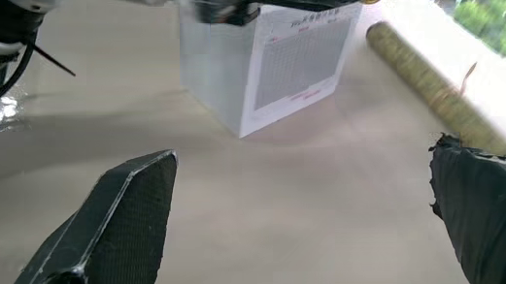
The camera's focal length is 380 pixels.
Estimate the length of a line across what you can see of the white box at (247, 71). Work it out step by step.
Real span ≈ 19.0 cm
Edge pixels: (180, 74), (341, 68)
Apparent span = sqrt((341 - 180)^2 + (74 - 68)^2) = 161 px
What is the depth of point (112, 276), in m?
0.064
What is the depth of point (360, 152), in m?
0.421
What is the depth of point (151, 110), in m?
0.415
